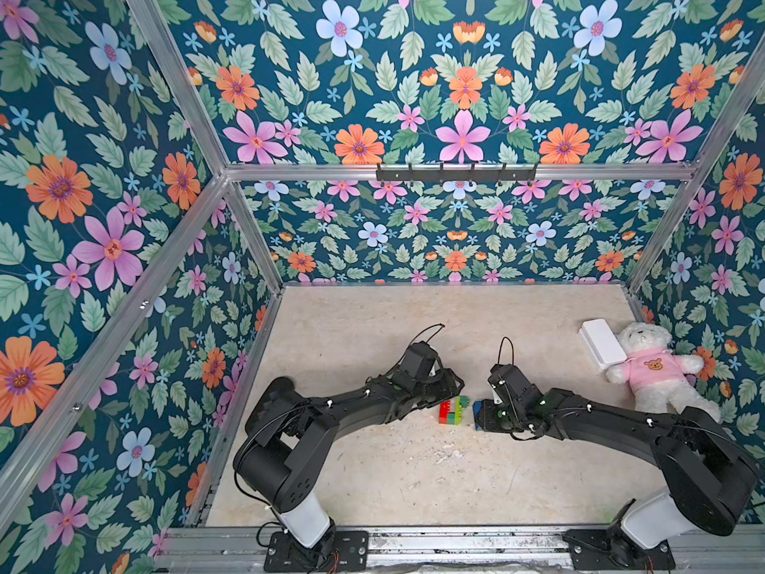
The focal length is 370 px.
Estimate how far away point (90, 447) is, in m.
0.617
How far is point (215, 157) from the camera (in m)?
0.899
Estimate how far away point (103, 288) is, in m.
0.640
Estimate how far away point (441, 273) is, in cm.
123.4
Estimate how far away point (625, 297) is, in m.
1.206
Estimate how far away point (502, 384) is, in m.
0.695
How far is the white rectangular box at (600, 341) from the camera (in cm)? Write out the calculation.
Edge pixels: (587, 319), (613, 363)
Real span: about 13.9 cm
Apparent span = sqrt((613 - 587)^2 + (363 - 319)^2) = 51 px
Distance from the camera = focal length * real span / apparent span = 370 * 13.9 / 51 = 100.8 cm
